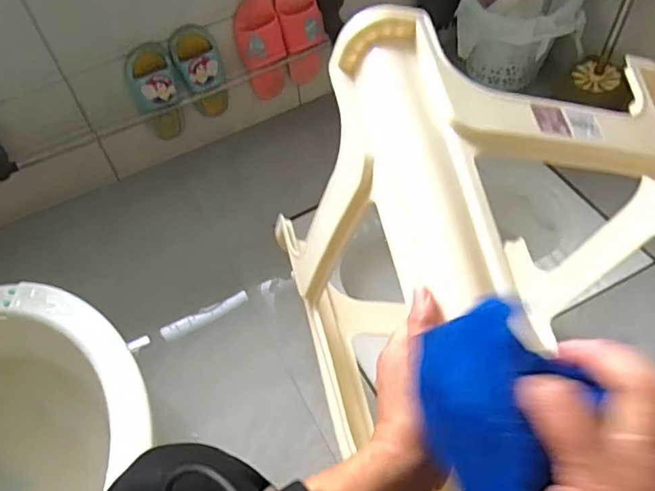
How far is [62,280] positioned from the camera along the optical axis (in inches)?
42.75

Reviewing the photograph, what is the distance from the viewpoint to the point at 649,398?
259 millimetres

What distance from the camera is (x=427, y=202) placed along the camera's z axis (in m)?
0.452

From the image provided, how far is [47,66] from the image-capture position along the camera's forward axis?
0.972m

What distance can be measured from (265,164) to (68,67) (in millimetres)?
447

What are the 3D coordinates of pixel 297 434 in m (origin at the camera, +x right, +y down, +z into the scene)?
(-0.050, 0.317, 0.893)

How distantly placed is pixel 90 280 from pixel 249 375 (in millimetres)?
444

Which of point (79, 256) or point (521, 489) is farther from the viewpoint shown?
point (79, 256)

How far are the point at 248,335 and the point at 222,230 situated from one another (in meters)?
0.371

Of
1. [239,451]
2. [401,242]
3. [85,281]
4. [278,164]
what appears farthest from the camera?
[278,164]

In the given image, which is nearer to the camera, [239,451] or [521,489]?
[521,489]

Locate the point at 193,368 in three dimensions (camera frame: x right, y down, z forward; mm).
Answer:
(-231, 212, 915)

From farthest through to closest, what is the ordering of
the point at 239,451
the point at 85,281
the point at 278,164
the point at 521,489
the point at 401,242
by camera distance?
1. the point at 278,164
2. the point at 85,281
3. the point at 239,451
4. the point at 401,242
5. the point at 521,489

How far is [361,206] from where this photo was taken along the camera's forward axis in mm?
515

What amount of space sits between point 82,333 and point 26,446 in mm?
737

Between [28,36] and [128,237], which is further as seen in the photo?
[128,237]

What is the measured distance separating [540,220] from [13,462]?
1.335m

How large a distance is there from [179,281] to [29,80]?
0.501m

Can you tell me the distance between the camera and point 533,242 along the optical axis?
111.4cm

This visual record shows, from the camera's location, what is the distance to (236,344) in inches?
37.26

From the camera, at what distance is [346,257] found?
42.50 inches

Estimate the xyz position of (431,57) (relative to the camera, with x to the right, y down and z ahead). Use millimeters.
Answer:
(93, -170, 501)

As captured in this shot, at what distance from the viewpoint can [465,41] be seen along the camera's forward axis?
1.221 metres
